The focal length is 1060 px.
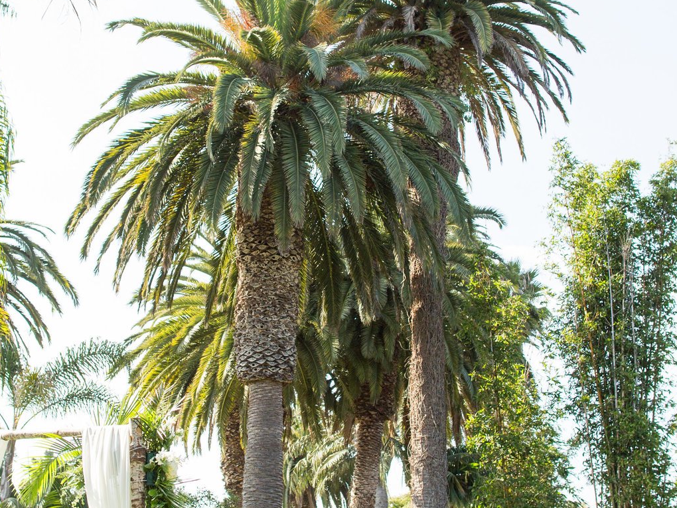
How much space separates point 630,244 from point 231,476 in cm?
1060

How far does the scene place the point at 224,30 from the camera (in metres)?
19.4

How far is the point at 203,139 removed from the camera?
729 inches

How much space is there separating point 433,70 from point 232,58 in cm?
449

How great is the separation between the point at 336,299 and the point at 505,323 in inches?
158

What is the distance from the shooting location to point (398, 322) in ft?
76.2

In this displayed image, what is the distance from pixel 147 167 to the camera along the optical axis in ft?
63.4

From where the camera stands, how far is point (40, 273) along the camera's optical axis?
2508cm

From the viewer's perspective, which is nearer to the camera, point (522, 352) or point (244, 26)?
point (244, 26)

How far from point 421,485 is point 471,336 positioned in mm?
5317

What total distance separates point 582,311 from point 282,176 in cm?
686

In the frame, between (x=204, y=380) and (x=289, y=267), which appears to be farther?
(x=204, y=380)

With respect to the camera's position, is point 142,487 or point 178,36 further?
point 178,36

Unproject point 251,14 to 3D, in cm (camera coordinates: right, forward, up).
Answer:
(-160, 1916, 437)

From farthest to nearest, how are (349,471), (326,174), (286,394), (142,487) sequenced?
1. (349,471)
2. (286,394)
3. (326,174)
4. (142,487)

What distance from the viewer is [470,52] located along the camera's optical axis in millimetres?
22473

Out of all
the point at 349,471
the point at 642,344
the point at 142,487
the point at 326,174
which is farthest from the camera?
the point at 349,471

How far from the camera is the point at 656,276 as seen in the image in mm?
20845

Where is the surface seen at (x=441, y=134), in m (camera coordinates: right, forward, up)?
(1.98, 20.54, 2.32)

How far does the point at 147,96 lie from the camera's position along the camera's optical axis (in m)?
18.8

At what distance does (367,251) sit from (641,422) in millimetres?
5942

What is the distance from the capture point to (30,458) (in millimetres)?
10804

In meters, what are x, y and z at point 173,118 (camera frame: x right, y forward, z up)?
(-2.93, 18.62, 2.40)
